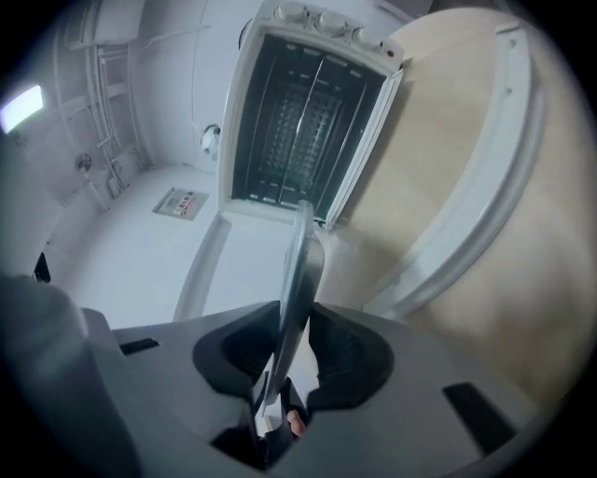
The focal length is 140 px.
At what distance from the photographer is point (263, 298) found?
3.847 feet

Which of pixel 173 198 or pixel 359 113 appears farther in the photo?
pixel 173 198

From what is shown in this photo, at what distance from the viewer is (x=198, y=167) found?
5.388 ft

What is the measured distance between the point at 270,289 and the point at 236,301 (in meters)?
0.31

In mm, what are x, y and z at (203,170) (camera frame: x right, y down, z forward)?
(-1320, -936, 1677)

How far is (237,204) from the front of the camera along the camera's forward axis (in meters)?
0.27

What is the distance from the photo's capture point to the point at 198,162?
158.6 cm

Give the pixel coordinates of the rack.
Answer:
[299,116]

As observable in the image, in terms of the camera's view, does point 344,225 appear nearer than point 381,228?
No

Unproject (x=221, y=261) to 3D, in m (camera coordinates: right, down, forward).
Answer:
(-0.722, 0.245, 1.244)

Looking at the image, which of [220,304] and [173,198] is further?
[173,198]

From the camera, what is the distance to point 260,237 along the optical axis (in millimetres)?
1527

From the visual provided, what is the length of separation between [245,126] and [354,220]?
0.26 m

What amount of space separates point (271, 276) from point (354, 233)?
3.893 ft

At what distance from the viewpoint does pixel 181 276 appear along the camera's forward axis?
2.996ft

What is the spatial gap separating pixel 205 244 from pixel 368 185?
1.43m

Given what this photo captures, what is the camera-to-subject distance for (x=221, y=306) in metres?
1.02

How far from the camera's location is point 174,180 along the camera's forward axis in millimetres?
1435
